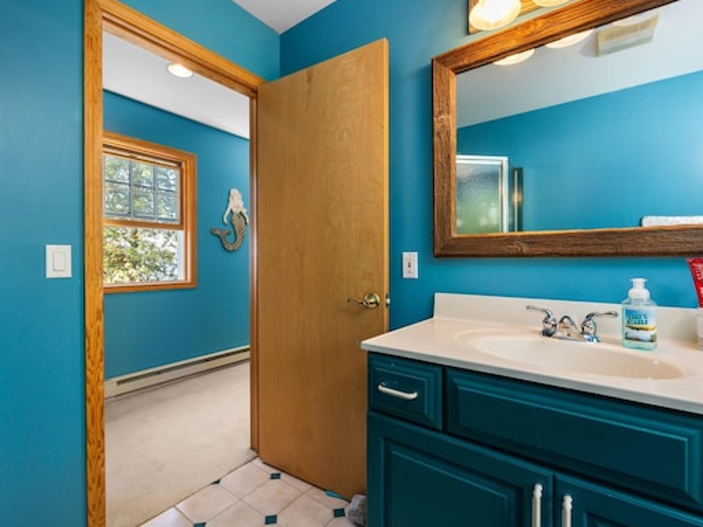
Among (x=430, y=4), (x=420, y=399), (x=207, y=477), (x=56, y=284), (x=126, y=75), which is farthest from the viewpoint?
(x=126, y=75)

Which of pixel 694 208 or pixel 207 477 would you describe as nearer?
pixel 694 208

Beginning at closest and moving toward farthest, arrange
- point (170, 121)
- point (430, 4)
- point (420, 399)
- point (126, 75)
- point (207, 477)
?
point (420, 399)
point (430, 4)
point (207, 477)
point (126, 75)
point (170, 121)

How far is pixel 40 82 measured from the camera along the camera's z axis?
1.11 meters

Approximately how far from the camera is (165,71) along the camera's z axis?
2293 mm

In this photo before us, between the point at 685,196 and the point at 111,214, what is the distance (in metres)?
3.51

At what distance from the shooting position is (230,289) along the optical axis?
140 inches

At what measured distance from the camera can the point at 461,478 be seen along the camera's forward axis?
0.85 m

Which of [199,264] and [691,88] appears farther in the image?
[199,264]

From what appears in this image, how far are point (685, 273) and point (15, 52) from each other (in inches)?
86.7

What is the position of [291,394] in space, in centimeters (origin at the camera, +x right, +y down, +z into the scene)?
(-32, 68, 173)

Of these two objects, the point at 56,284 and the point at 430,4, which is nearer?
the point at 56,284

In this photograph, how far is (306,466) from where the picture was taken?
1.69 meters

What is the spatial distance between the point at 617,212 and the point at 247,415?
2430 mm

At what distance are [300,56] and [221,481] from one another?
232 centimetres

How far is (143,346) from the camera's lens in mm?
2825

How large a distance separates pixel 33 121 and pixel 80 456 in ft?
3.95

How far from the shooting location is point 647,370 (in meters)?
0.90

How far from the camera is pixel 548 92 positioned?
4.04 ft

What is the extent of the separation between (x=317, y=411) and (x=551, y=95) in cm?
165

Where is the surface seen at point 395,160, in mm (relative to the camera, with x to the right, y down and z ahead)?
(198, -475, 1556)

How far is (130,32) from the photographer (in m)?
1.36

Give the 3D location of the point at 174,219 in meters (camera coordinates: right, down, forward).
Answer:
(-1.71, -0.42, 3.18)
